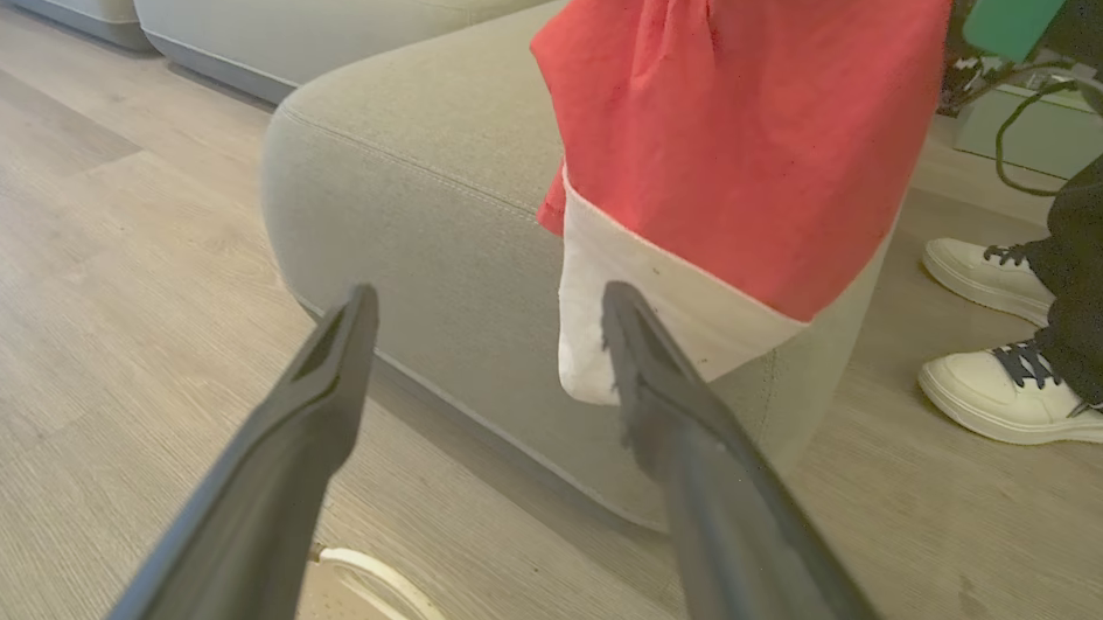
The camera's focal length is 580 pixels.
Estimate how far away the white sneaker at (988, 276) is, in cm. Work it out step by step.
Real size ≈ 9.8 cm
Edges: (979, 304), (1000, 246)
Size in pixels = √((1000 - 979)² + (304 - 246)²) = 62 px
Depth = focal length · real size / size in pixels = 580 · 9.8 / 62 = 91.7 cm
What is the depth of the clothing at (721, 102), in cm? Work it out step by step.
Real size ≈ 14.3 cm
Edges: (544, 29), (908, 179)
Size in pixels = √((908 - 544)² + (179 - 29)²) = 394 px
Depth = focal length · real size / size in pixels = 580 · 14.3 / 394 = 21.1 cm
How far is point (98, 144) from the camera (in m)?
1.198
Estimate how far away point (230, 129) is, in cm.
128.2
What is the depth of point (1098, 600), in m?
0.523
